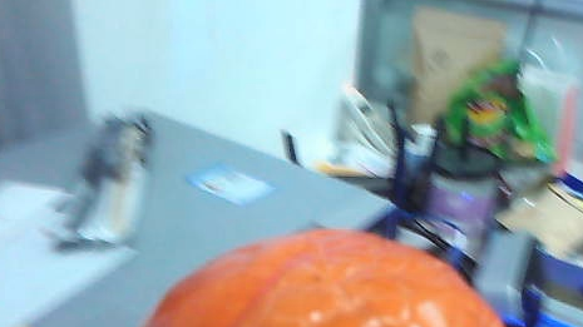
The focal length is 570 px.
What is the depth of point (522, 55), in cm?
108.3
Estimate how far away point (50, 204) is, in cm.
42.5
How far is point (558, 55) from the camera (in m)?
1.11
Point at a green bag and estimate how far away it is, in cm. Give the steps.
Position in the image: (487, 107)
Edge pixels: (472, 75), (507, 159)
Span in pixels = √((507 - 472)² + (159 - 75)²) = 91 px
Actual span ≈ 17.2 cm
Depth = focal length · actual span / span in pixels = 570 · 17.2 / 91 = 107.7 cm
